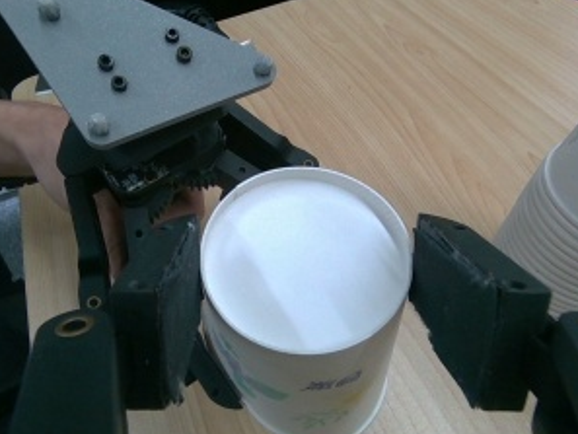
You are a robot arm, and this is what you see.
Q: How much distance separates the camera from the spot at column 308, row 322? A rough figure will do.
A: 0.09 m.
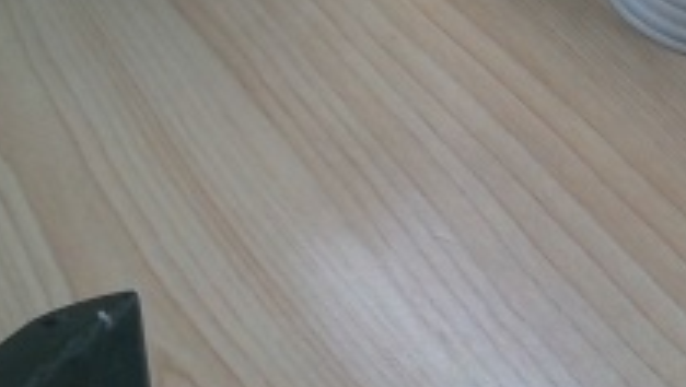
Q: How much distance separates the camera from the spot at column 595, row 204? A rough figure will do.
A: 0.19 m.
